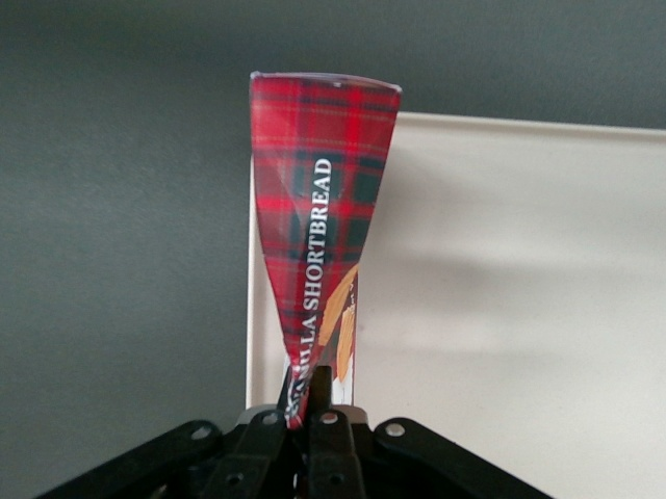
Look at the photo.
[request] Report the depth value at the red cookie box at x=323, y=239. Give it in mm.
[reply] 105 millimetres
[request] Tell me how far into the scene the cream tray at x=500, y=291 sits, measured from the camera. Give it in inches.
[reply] 10.2 inches
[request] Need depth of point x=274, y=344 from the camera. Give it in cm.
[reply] 24.9 centimetres
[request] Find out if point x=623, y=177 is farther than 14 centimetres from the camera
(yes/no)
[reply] Yes
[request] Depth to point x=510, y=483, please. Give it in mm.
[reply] 88 millimetres
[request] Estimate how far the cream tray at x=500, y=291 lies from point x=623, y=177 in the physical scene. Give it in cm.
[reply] 10.8 centimetres
